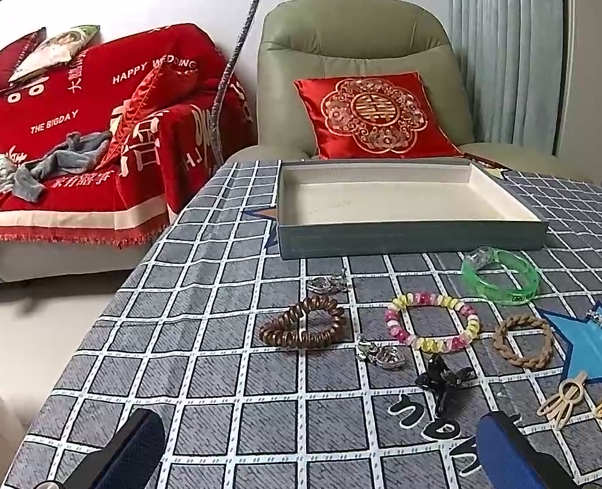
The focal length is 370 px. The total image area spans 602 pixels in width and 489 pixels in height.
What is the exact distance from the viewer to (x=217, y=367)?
23.9 cm

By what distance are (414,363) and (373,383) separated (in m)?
0.034

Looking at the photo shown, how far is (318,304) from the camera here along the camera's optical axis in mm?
272

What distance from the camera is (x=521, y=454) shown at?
0.220ft

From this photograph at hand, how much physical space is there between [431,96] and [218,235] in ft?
3.575

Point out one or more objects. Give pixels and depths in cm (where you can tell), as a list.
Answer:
- green bangle (500,277)
- pink-yellow bead bracelet (432,322)
- empty grey tray (410,242): 34.8 cm
- red-covered sofa (98,108): 144.5 cm
- brown spiral hair tie (304,322)
- red cushion (374,114): 102.9 cm

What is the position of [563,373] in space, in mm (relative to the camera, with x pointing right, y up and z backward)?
(187, -84, -205)

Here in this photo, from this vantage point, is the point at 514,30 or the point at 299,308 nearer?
the point at 299,308

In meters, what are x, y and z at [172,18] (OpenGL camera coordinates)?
(-0.642, 1.160, -1.548)

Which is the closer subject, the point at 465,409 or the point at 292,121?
the point at 465,409

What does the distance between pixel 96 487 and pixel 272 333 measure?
7.64 inches

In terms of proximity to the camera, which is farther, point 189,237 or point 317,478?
point 189,237

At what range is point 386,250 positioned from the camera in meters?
0.352

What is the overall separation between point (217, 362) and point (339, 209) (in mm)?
256

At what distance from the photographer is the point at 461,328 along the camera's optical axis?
256mm

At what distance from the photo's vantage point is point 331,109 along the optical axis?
1.054m

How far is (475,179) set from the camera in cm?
51.3

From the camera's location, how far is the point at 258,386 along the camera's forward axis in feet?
0.729
